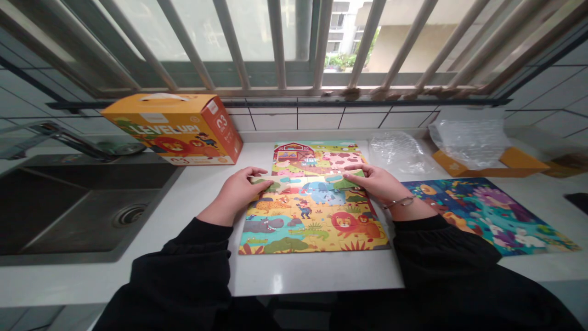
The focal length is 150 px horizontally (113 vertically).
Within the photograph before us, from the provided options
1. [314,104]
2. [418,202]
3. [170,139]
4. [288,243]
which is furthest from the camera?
[314,104]

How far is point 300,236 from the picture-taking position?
316 millimetres

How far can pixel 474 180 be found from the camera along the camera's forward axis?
1.404 ft

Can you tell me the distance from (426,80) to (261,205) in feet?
2.08

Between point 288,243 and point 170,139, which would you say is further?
point 170,139

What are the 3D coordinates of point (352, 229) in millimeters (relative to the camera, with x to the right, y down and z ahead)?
(120, 187, 324)

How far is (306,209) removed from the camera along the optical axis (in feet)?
1.18

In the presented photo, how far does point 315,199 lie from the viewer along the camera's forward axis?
381 millimetres

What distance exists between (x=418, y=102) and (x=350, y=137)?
236 millimetres

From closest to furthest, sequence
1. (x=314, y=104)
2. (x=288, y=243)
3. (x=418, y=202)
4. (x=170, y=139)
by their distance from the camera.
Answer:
(x=418, y=202) < (x=288, y=243) < (x=170, y=139) < (x=314, y=104)

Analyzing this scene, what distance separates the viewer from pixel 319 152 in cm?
52.1

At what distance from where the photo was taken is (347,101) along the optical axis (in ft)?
1.46

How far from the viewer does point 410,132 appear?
545 millimetres

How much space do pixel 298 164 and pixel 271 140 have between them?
17.7 centimetres

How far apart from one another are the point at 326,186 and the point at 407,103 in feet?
1.40

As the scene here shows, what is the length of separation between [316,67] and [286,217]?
0.50 meters

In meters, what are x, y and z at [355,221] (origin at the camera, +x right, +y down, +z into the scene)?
(0.132, 0.170, 0.338)

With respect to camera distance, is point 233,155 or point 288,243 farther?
point 233,155

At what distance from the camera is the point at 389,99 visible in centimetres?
44.0

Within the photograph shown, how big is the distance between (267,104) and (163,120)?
0.26 meters

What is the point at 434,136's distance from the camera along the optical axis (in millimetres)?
449

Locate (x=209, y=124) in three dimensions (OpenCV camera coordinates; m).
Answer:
(-0.197, -0.125, 0.328)

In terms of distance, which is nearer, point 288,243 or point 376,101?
point 288,243
